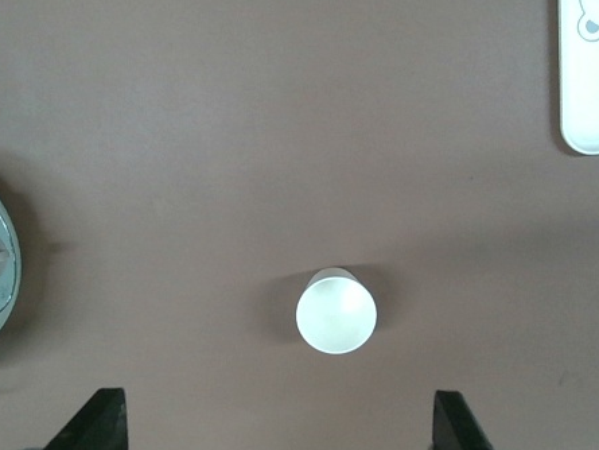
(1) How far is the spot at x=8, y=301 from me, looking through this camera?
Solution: 54.7 centimetres
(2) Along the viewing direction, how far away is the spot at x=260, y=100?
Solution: 55.3 centimetres
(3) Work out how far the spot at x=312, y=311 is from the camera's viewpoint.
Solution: 49.8 centimetres
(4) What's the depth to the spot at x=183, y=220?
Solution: 57.6 centimetres
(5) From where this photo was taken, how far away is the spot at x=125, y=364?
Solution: 60.4 centimetres
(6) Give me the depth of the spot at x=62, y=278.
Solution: 59.1 centimetres
